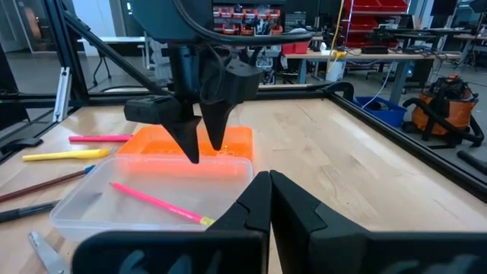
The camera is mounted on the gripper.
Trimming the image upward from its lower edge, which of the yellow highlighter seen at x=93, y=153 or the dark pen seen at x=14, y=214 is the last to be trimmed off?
The yellow highlighter
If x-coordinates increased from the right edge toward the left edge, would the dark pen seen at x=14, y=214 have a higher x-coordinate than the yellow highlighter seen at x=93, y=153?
Yes
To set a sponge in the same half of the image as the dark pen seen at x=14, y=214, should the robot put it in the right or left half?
Left
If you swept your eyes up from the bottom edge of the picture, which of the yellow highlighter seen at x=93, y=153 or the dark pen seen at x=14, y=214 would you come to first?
The dark pen
